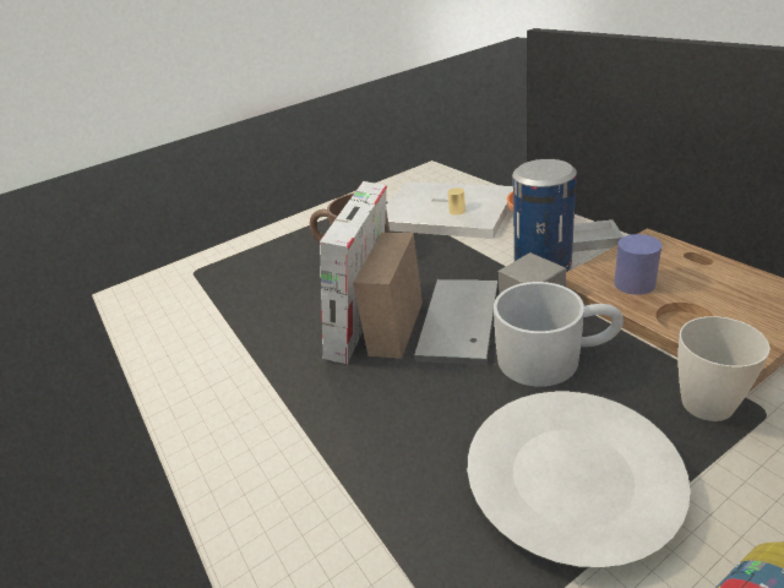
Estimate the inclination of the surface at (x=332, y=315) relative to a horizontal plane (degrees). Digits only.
90
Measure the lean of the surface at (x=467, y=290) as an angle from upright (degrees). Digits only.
90
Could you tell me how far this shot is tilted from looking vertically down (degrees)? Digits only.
56
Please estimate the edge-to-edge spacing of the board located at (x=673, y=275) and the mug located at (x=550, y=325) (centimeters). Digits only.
3
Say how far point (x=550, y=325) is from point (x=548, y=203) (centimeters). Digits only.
13
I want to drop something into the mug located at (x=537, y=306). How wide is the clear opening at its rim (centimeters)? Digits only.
7
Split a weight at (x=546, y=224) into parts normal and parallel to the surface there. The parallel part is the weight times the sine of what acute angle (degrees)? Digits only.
90
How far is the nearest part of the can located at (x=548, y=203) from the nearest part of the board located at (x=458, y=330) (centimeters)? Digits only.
3
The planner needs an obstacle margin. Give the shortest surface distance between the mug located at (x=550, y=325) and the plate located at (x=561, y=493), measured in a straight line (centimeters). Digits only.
2
